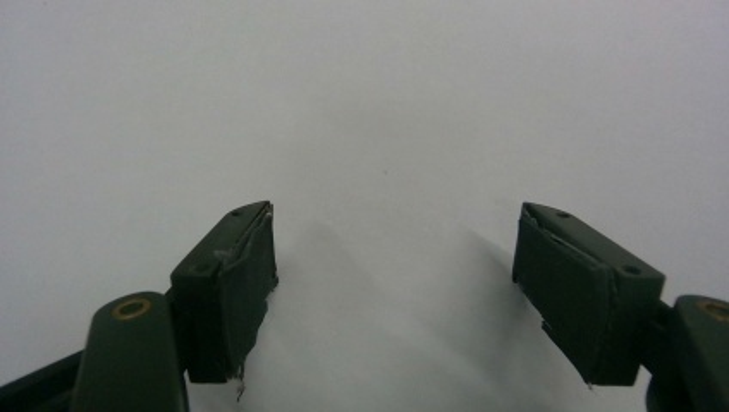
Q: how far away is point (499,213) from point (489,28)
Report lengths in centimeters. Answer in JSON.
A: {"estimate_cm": 9.9}
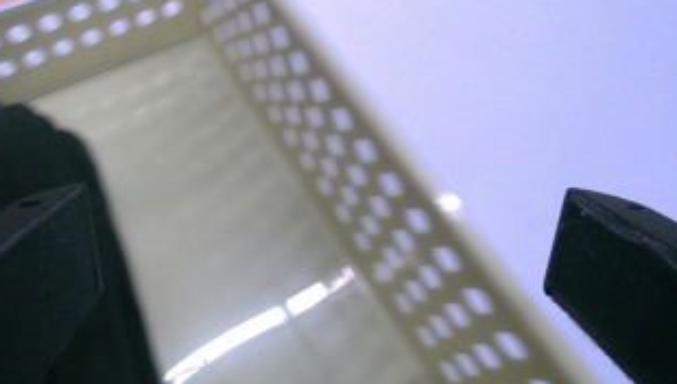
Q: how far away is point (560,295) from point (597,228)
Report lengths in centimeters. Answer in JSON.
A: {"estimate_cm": 1.6}
